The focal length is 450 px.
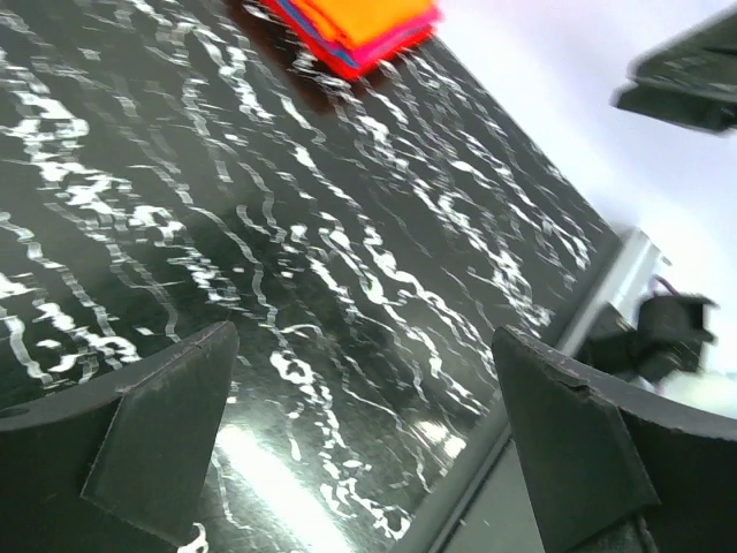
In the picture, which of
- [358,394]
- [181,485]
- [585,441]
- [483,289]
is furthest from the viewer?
[483,289]

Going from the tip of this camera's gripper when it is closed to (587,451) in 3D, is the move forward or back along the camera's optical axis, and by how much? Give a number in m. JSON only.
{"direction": "back", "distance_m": 0.063}

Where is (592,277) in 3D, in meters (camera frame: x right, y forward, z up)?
(0.334, 0.672, 0.006)

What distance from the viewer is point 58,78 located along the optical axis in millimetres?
440

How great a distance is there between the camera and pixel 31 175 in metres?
0.395

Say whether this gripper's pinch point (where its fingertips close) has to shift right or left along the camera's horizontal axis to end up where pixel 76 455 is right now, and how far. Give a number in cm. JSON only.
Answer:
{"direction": "left", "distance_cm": 4.4}

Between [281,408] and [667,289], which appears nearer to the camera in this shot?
[281,408]

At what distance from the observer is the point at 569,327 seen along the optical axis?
608mm

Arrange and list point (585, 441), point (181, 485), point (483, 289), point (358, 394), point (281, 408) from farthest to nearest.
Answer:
point (483, 289) > point (358, 394) > point (281, 408) > point (181, 485) > point (585, 441)

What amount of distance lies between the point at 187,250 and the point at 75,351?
12.7 centimetres

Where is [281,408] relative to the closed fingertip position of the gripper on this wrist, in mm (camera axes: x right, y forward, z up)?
(-79, 258, -97)

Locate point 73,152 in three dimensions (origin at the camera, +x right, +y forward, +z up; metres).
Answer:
(-0.280, 0.418, 0.121)

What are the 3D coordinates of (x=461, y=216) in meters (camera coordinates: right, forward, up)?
(0.122, 0.604, 0.087)

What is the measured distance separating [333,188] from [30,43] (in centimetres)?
33.3

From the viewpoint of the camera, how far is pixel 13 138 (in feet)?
1.314

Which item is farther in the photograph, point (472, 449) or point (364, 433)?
point (472, 449)

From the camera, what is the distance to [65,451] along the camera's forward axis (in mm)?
67

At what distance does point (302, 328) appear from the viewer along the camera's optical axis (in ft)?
1.464

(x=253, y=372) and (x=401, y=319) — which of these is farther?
(x=401, y=319)

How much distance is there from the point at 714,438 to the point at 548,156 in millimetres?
767

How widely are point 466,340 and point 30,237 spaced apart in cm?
44.1

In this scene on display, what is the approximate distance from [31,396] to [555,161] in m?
0.759

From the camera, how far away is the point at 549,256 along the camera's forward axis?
0.648m

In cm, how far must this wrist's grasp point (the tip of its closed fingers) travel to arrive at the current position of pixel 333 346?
30.9

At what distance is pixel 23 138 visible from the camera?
404 mm

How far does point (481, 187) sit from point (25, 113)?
53.4 centimetres

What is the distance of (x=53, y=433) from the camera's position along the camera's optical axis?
0.064 metres
